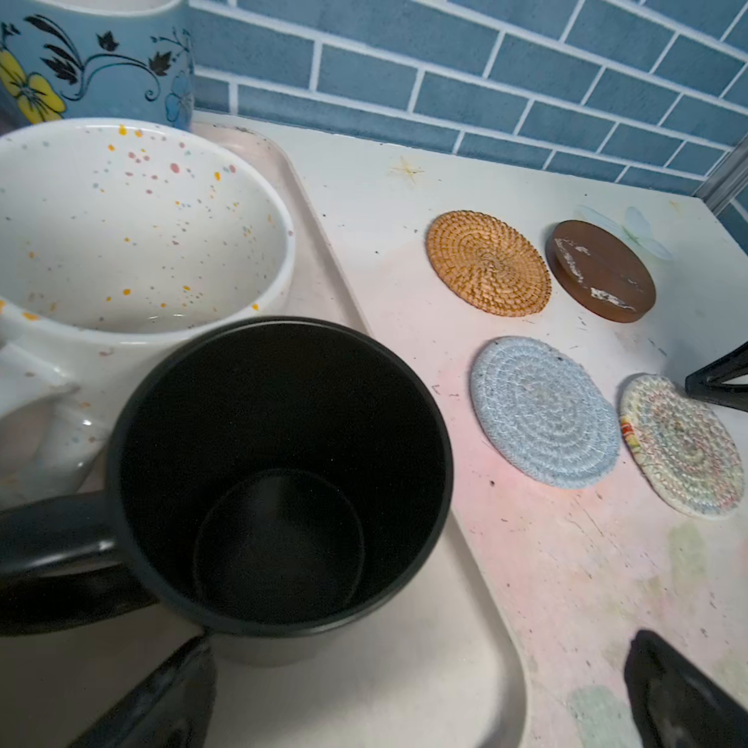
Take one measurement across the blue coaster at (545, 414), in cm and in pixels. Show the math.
Actual size: about 10.7 cm
Edges: (489, 343), (595, 481)
Apparent size = sqrt((595 - 489)^2 + (481 - 343)^2) = 174 px
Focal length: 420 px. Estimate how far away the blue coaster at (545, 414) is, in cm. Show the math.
Depth = focal length * actual size / apparent size = 420 * 10.7 / 174 = 25.8 cm
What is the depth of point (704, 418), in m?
0.325
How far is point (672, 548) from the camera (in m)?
0.262
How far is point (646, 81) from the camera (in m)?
0.453
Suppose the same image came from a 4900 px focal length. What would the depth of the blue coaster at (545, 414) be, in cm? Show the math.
Depth = focal length * actual size / apparent size = 4900 * 10.7 / 174 = 301.3 cm
